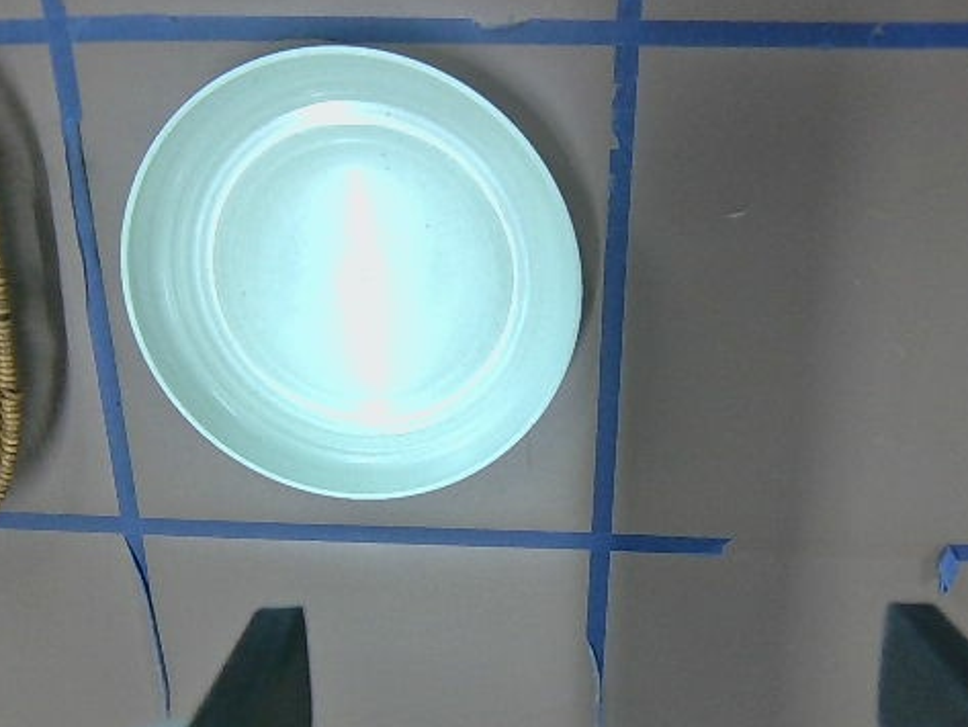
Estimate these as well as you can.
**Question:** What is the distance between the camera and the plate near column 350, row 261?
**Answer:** 42.1 centimetres.

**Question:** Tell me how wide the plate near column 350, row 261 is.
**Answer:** 19.6 centimetres.

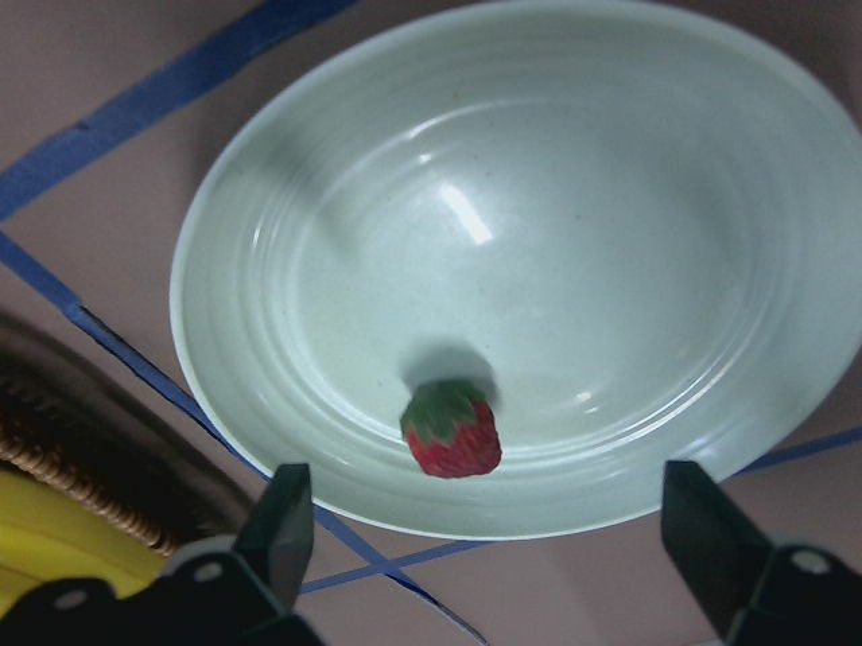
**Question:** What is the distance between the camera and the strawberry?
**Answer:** 21.1 centimetres.

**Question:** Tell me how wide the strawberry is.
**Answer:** 3.2 centimetres.

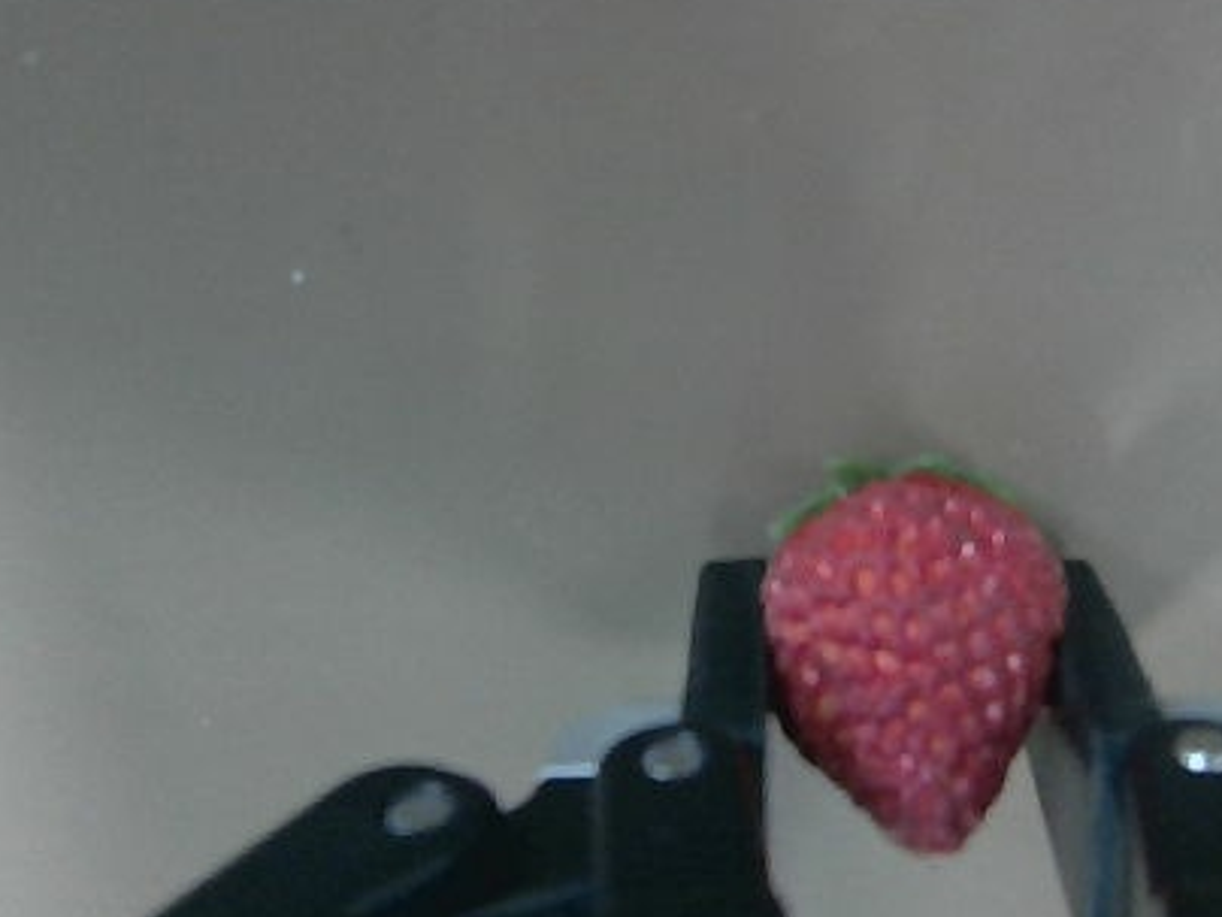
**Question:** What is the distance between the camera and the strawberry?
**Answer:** 13.1 centimetres.

